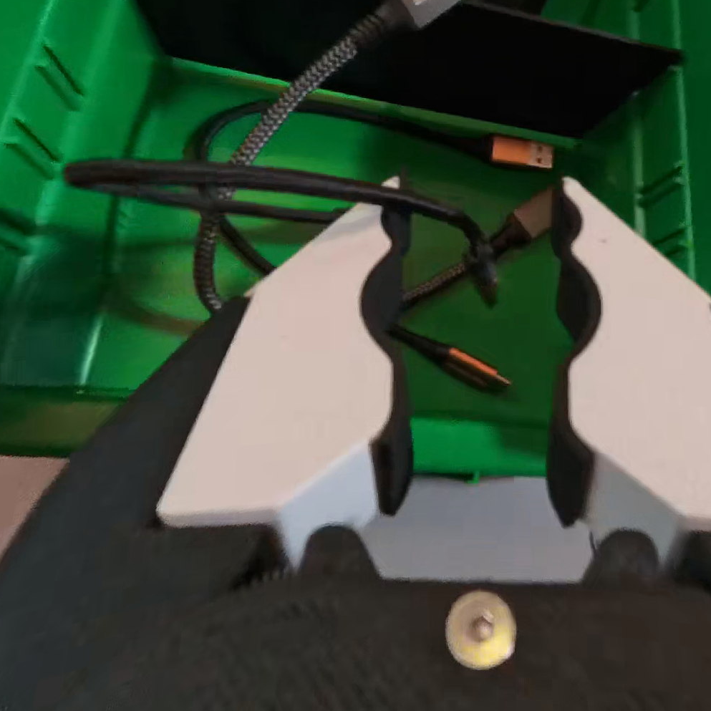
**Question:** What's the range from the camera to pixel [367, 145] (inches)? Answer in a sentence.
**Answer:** The picture puts pixel [367, 145] at a depth of 9.7 inches.

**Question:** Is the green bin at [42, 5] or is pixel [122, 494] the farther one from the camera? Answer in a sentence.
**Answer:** Given the green bin at [42, 5] and pixel [122, 494], the farther one from the lens is the green bin at [42, 5].

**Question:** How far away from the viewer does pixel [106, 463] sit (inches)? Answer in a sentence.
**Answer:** The picture puts pixel [106, 463] at a depth of 3.1 inches.

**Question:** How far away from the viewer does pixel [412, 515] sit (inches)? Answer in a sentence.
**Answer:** The depth at pixel [412, 515] is 9.3 inches.

